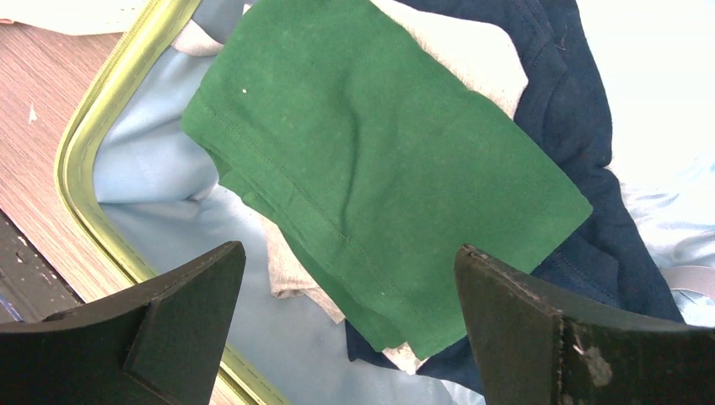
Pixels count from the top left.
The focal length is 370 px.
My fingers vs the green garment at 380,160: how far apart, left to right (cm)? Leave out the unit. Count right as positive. 2.1
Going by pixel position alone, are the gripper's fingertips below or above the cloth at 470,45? below
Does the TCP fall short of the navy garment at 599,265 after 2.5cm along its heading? yep
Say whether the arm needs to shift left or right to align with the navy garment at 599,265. right
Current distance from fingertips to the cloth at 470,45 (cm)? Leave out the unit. 18.6
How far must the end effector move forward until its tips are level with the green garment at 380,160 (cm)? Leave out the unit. 9.4
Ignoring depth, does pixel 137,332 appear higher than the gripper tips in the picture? nope
